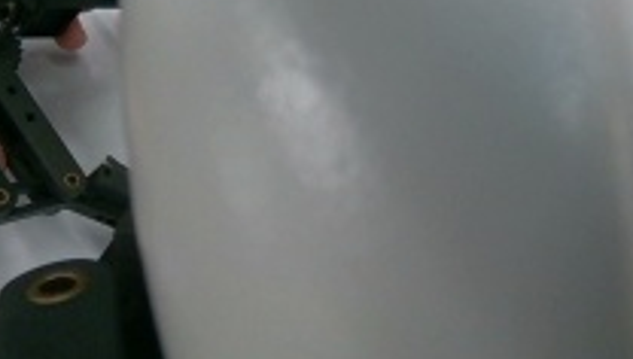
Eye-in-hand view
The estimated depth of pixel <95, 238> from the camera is 0.257 meters.
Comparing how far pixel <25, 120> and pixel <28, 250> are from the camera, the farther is pixel <28, 250>.
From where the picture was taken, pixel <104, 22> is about 0.321 meters away.
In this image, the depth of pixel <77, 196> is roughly 0.219 meters.
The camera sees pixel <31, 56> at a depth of 0.310 meters.
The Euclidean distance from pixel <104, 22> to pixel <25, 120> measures 0.121 meters.
